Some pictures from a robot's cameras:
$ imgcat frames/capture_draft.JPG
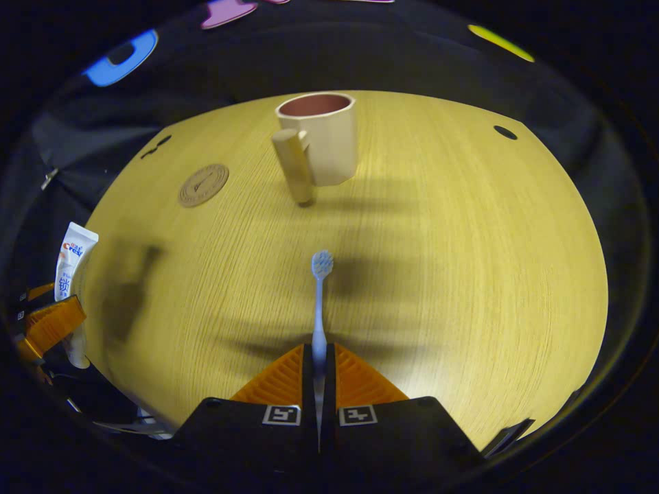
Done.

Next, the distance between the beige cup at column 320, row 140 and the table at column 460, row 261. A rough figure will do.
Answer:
184 mm
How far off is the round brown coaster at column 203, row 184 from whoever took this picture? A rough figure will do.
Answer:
274 mm
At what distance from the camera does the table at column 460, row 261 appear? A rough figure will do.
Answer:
185 mm
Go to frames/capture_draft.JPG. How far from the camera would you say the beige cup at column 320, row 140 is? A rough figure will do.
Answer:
184 mm
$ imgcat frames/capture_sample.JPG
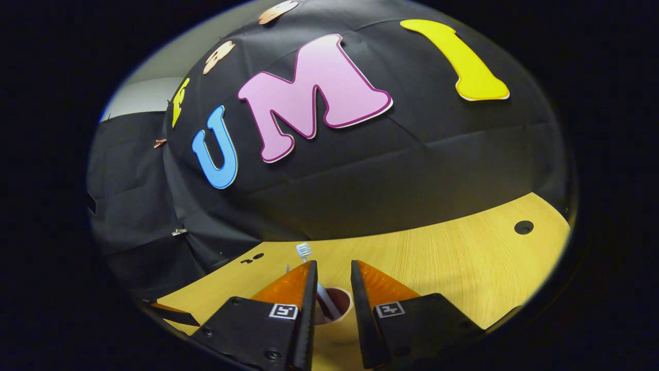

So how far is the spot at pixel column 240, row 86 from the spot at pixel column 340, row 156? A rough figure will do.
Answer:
409 mm
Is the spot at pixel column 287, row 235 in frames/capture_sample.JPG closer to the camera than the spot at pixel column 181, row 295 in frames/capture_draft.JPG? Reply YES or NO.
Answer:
NO
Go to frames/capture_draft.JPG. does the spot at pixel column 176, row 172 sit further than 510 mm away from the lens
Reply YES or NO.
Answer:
NO
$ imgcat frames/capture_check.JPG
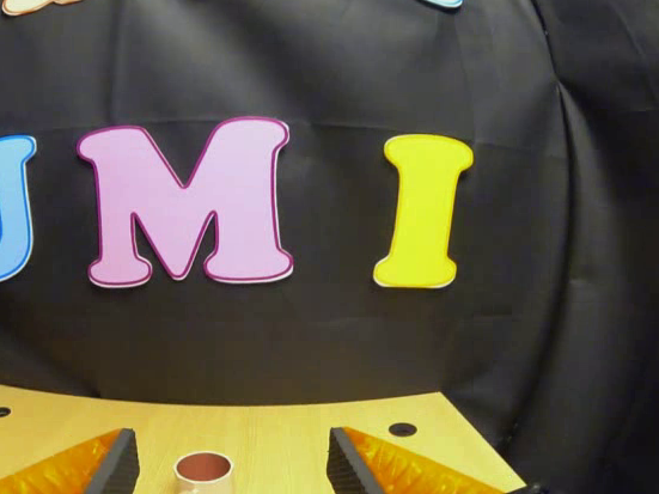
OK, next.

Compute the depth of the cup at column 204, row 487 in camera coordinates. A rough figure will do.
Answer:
348 mm
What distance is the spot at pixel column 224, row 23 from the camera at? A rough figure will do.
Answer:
557 mm
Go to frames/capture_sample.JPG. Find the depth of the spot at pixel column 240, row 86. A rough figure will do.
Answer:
354 mm
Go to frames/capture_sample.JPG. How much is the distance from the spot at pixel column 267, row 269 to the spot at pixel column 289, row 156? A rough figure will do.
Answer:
398 mm
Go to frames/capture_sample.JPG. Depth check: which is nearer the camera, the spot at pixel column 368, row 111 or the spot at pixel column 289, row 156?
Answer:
the spot at pixel column 368, row 111
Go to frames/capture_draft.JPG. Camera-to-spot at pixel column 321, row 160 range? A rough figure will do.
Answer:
208 mm
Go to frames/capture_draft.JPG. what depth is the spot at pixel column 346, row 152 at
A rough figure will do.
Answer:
207 mm
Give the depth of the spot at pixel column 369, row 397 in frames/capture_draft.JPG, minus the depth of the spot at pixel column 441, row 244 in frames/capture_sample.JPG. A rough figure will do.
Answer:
-200 mm
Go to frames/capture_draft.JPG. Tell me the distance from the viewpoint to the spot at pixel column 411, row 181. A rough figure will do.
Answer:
233 mm
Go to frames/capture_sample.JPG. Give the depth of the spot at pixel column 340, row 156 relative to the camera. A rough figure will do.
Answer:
355 mm
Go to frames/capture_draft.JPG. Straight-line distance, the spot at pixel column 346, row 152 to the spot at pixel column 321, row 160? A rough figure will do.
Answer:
28 mm
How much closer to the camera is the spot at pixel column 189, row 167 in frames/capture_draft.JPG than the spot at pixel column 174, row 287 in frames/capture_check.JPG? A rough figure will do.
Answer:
298 mm
